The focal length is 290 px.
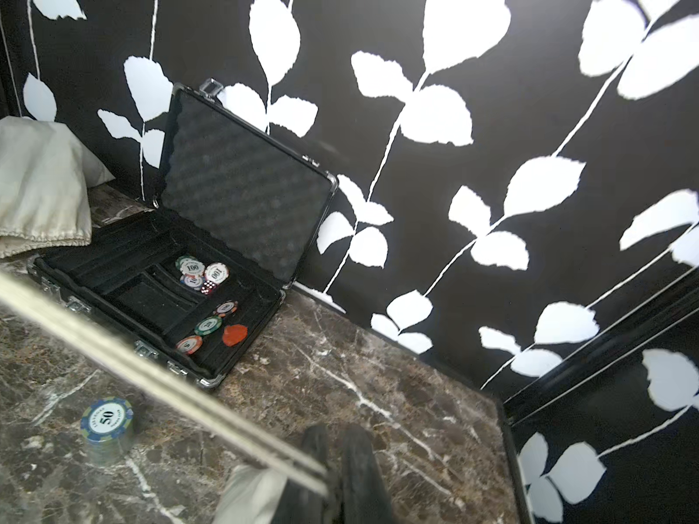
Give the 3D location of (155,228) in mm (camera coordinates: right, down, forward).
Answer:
(-354, -57, 515)

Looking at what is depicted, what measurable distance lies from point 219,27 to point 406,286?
1.652 feet

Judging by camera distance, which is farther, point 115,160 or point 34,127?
point 115,160

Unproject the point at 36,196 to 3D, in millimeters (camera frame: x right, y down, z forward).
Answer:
(-457, -90, 402)

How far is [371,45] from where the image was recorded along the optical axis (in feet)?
1.350

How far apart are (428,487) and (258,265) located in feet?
1.394

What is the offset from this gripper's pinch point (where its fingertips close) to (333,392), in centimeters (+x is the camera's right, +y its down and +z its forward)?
(-2.2, 14.4, 37.3)

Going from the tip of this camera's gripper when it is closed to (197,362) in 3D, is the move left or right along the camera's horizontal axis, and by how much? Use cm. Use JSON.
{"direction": "left", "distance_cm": 20.0}

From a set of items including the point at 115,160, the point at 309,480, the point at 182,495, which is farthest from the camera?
the point at 115,160

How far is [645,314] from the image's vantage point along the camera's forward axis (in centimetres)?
50.0

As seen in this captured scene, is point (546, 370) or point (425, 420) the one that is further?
point (546, 370)

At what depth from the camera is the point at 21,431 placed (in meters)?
0.271

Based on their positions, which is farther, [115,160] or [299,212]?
[115,160]

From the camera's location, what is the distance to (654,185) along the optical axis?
0.424 metres

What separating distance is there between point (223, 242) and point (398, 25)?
1.360 ft

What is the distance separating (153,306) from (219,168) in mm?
232

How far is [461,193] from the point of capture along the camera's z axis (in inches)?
18.87

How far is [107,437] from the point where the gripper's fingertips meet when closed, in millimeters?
283

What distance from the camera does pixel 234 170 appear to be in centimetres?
48.2

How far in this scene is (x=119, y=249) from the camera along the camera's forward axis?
45.0 centimetres

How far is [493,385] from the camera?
0.654 metres

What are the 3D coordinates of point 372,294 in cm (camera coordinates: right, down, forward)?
(4.5, 6.5, 60.8)

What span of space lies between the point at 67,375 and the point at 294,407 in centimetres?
28.0

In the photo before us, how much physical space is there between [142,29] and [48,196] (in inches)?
11.17

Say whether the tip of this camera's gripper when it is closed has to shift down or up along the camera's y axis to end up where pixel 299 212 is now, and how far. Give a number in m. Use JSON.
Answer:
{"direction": "up", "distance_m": 0.128}

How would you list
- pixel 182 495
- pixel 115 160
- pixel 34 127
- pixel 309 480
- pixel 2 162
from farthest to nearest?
pixel 115 160
pixel 34 127
pixel 2 162
pixel 182 495
pixel 309 480

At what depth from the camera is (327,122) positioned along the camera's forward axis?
1.540 feet
